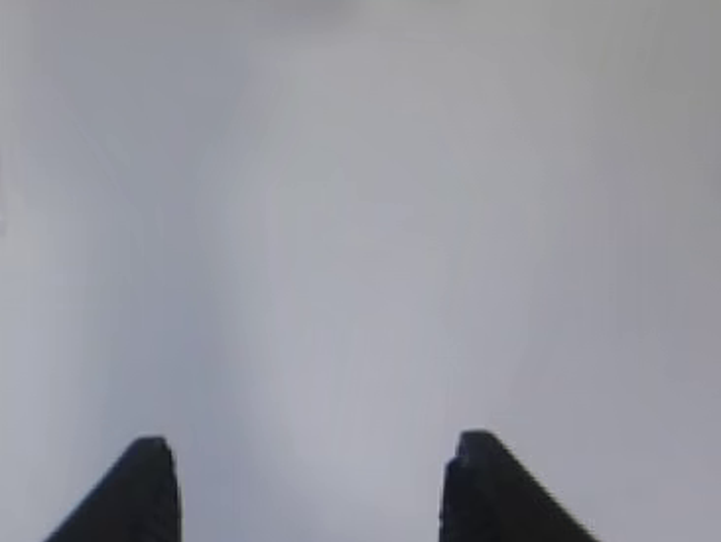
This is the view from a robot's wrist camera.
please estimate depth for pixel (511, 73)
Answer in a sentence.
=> Pixel (511, 73) sits about 12.2 inches away.
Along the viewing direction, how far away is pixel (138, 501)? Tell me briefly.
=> Looks like 3.9 inches.
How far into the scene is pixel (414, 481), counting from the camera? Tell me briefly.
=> Estimated at 12.6 inches.
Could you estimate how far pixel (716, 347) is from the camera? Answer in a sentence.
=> Pixel (716, 347) sits about 12.8 inches away.
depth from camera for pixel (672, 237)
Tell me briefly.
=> Roughly 12.6 inches.
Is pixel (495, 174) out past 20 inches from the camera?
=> no
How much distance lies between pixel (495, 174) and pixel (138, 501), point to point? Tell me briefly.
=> Estimated: 9.1 inches.
